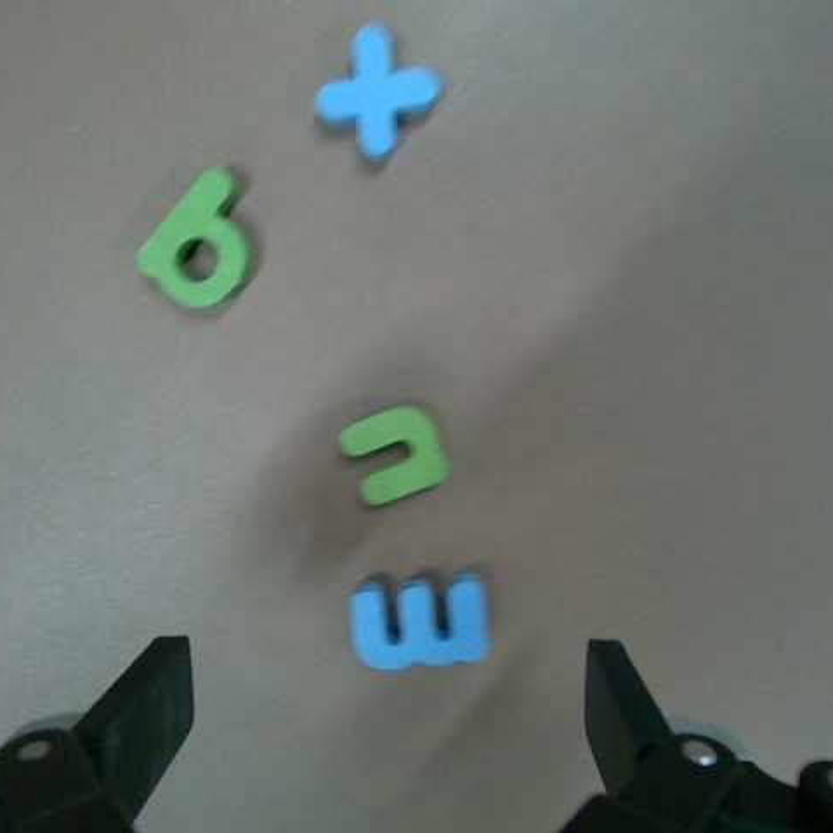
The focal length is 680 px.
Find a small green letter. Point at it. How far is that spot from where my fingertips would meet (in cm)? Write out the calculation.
Where the fingertips would meet: at (388, 678), depth: about 16.4 cm
Small green letter: at (195, 221), depth: about 16.9 cm
Forward = object depth - fingertip depth = 16.9 - 16.4 = 0.5 cm
Right of the fingertips: about -4.9 cm
Down from the fingertips: about -11.3 cm
Distance = sqrt(forward^2 + right^2 + down^2) = sqrt(0.5^2 + (-4.9)^2 + (-11.3)^2) = 12.3 cm
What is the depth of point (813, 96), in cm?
17.5
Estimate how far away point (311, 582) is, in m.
0.191
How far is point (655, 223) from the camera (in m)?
0.179
